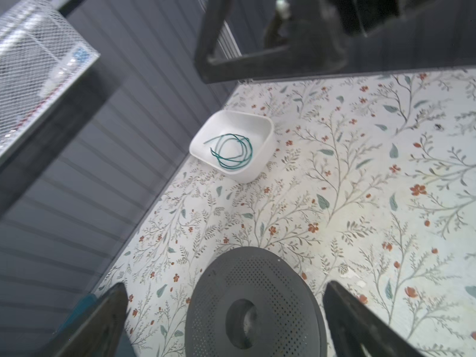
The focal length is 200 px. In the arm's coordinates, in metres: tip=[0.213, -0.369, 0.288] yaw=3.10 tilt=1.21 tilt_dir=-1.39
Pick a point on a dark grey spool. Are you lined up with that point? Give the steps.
Dark grey spool: pixel (242, 313)
Where the gripper would land if it went straight down: (314, 329)
Offset right in the image ≈ -0.109 m
Offset up in the image ≈ 0.026 m
Image right, in the arm's axes = (cos(yaw), sin(yaw)) = (cos(3.10), sin(3.10)) = (-0.999, 0.042)
Image up, in the arm's axes = (-sin(yaw), cos(yaw)) = (-0.042, -0.999)
Move = offset right × image right + offset up × image up = -0.109 × (-0.999, 0.042) + 0.026 × (-0.042, -0.999) = (0.108, -0.031) m
New position = tip + move = (0.213, -0.369) + (0.108, -0.031) = (0.321, -0.400) m
Distance to move = √(0.108² + (-0.031)²) = 0.112 m
Lined up (within 0.02 m)? 0.112 ≥ 0.02, so no
